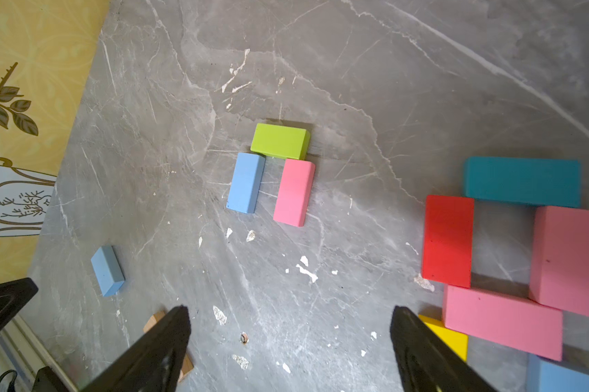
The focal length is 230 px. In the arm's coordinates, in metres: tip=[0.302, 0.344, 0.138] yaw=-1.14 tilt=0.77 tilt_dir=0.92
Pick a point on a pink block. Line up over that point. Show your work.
Pink block: pixel (506, 319)
Where the gripper would land: (344, 275)
Gap right in the picture ≈ 0.105 m
Gap up in the picture ≈ -0.018 m
Picture right, in the arm's axes = (cos(yaw), sin(yaw)) = (cos(-1.14), sin(-1.14)) = (0.418, -0.909)
Picture up, in the arm's axes = (-sin(yaw), cos(yaw)) = (0.909, 0.418)
Move = gap right × picture right + gap up × picture up = 0.105 × (0.418, -0.909) + (-0.018) × (0.909, 0.418) = (0.028, -0.103) m
Target = tip + move = (0.302, 0.344) + (0.028, -0.103) = (0.330, 0.241) m
Length of the move = √(0.028² + (-0.103)²) = 0.107 m
Lined up already (within 0.02 m)? 0.107 ≥ 0.02, so no
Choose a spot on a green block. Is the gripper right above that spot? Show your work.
Green block: pixel (281, 142)
Where the gripper would land: (344, 275)
Gap right in the picture ≈ -0.055 m
Gap up in the picture ≈ 0.119 m
Picture right, in the arm's axes = (cos(yaw), sin(yaw)) = (cos(-1.14), sin(-1.14)) = (0.418, -0.909)
Picture up, in the arm's axes = (-sin(yaw), cos(yaw)) = (0.909, 0.418)
Move = gap right × picture right + gap up × picture up = -0.055 × (0.418, -0.909) + 0.119 × (0.909, 0.418) = (0.085, 0.100) m
Target = tip + move = (0.302, 0.344) + (0.085, 0.100) = (0.387, 0.444) m
Length of the move = √(0.085² + 0.100²) = 0.131 m
Lined up (within 0.02 m)? 0.131 ≥ 0.02, so no
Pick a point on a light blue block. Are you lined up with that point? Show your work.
Light blue block: pixel (109, 275)
Where the gripper would land: (344, 275)
Gap right in the picture ≈ -0.304 m
Gap up in the picture ≈ -0.020 m
Picture right, in the arm's axes = (cos(yaw), sin(yaw)) = (cos(-1.14), sin(-1.14)) = (0.418, -0.909)
Picture up, in the arm's axes = (-sin(yaw), cos(yaw)) = (0.909, 0.418)
Move = gap right × picture right + gap up × picture up = -0.304 × (0.418, -0.909) + (-0.020) × (0.909, 0.418) = (-0.145, 0.268) m
Target = tip + move = (0.302, 0.344) + (-0.145, 0.268) = (0.157, 0.612) m
Length of the move = √((-0.145)² + 0.268²) = 0.305 m
Lined up (within 0.02 m)? 0.305 ≥ 0.02, so no
